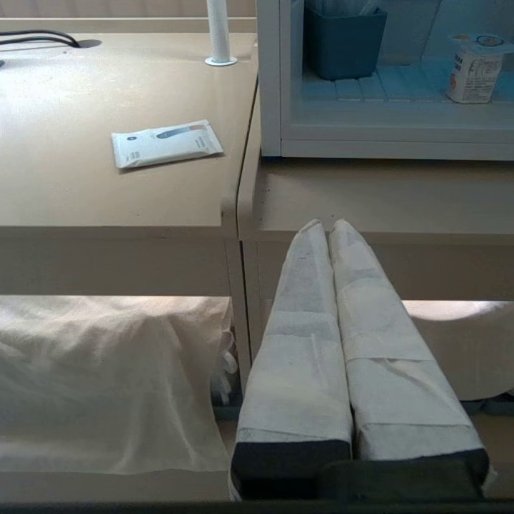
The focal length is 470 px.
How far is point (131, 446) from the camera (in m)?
0.78
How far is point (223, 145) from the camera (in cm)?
56.9
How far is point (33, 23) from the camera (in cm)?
94.6
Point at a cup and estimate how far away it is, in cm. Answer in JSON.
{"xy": [475, 66], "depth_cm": 50.7}
